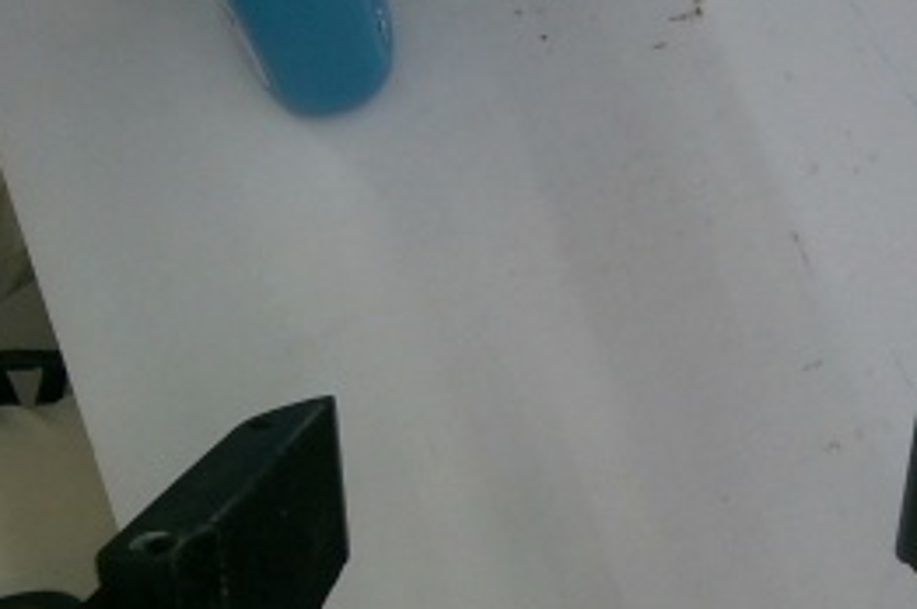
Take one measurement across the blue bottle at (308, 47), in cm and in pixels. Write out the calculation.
Actual size: about 4.4 cm
Opposite edges: (246, 47), (390, 47)
Size in the image = 390 - 246 = 144 px
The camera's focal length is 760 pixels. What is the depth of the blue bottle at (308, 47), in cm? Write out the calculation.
Distance = focal length * actual size / size in the image = 760 * 4.4 / 144 = 23.2 cm
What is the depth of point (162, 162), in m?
0.25
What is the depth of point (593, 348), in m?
0.25
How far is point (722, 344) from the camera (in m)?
0.25
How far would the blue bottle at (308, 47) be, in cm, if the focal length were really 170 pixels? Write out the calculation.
Distance = focal length * actual size / size in the image = 170 * 4.4 / 144 = 5.2 cm
